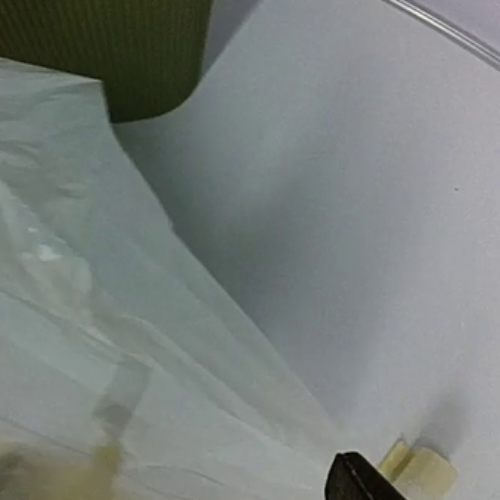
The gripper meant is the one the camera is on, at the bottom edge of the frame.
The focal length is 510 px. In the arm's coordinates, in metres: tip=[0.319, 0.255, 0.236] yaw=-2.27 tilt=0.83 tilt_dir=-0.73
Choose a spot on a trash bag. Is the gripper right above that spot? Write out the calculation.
Trash bag: at (149, 418)
Spot straight below the gripper: (170, 435)
Gap right in the picture ≈ -0.014 m
Gap up in the picture ≈ 0.012 m
Picture right, in the arm's axes = (cos(yaw), sin(yaw)) = (cos(-2.27), sin(-2.27)) = (-0.644, -0.765)
Picture up, in the arm's axes = (-sin(yaw), cos(yaw)) = (0.765, -0.644)
Move = gap right × picture right + gap up × picture up = -0.014 × (-0.644, -0.765) + 0.012 × (0.765, -0.644) = (0.018, 0.003) m
New position = tip + move = (0.319, 0.255) + (0.018, 0.003) = (0.337, 0.258) m
Distance to move = √(0.018² + 0.003²) = 0.018 m
Lined up (within 0.02 m)? 0.018 < 0.02, so yes
